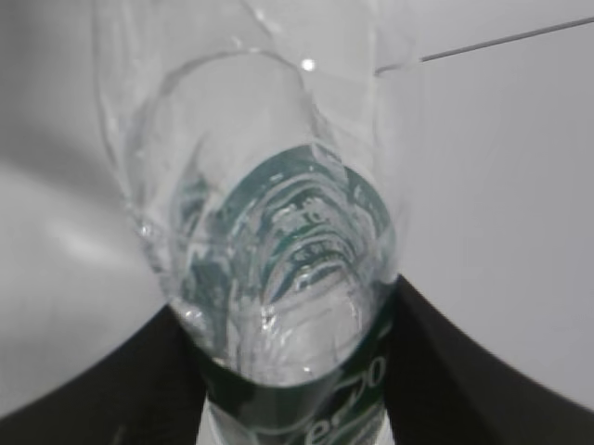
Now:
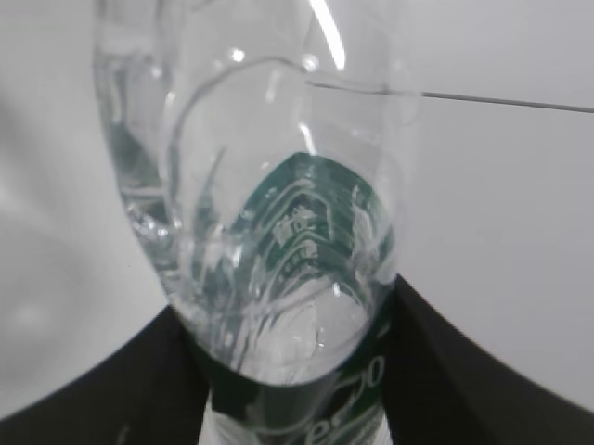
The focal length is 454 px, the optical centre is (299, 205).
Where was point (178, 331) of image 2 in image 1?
on the gripper
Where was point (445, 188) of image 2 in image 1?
[581, 127]
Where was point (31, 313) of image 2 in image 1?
hidden
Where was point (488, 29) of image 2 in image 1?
out of view
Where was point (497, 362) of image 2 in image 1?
on the gripper
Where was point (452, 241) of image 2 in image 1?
out of view
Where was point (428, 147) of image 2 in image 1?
[547, 89]
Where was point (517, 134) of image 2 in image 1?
out of view
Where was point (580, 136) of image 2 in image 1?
out of view
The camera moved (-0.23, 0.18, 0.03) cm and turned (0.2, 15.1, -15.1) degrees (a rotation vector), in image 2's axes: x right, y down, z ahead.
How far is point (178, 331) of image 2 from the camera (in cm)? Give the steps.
In image 1: it moves with the camera, so can't triangulate
Depth ~ 8.8 cm
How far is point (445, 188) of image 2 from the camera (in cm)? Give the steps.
In image 1: (581, 127)
Lens distortion: small
Corrected for the turn = (581, 127) rotated by (-0.2, -15.1, 15.1) degrees = (445, 190)
Parallax in y = 190 - 188 = 2 px, too small to triangulate
Depth ~ 46.0 cm
